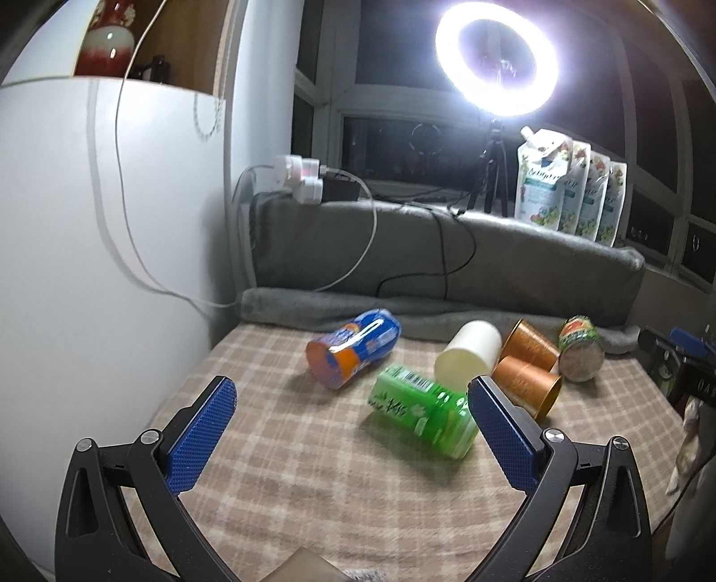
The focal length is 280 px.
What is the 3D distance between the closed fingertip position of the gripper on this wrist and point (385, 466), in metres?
0.162

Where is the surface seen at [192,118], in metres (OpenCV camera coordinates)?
(-0.235, -0.261, 0.287)

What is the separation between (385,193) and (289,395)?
99.8 cm

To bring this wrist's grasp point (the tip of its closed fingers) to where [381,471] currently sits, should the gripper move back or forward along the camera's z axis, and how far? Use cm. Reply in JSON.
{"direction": "forward", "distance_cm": 9.1}

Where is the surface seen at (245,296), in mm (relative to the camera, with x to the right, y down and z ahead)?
(-178, -2, 428)

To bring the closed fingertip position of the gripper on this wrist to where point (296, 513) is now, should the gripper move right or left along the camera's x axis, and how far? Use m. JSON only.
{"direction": "left", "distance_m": 0.048}

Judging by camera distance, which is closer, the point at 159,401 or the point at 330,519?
the point at 330,519

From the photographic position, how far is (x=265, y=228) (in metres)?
0.437

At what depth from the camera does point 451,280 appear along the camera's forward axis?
16.83 inches

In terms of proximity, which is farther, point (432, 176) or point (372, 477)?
point (432, 176)

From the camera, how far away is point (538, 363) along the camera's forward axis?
0.319 meters

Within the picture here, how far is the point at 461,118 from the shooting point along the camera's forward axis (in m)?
0.895

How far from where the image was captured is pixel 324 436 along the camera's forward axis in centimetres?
25.7

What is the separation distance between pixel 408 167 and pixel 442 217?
0.817 metres

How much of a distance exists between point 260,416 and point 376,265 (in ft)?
0.930

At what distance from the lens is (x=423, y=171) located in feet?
3.528

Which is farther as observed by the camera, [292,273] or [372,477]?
[292,273]

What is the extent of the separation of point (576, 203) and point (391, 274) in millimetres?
462

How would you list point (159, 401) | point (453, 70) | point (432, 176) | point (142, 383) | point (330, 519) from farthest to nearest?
1. point (432, 176)
2. point (453, 70)
3. point (159, 401)
4. point (142, 383)
5. point (330, 519)

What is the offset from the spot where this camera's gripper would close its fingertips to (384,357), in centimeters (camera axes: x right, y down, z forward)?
(4.4, 5.0, 25.4)

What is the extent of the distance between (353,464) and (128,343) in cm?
29.3

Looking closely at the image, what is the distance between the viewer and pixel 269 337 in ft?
1.347

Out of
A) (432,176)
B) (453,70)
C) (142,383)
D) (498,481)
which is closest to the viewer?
(498,481)

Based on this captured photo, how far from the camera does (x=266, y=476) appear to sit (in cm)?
20.5

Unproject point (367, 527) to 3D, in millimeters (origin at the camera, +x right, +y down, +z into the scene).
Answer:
(11, 188, 167)

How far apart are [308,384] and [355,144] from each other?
105.8 cm

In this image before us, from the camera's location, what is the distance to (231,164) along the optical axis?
409 mm
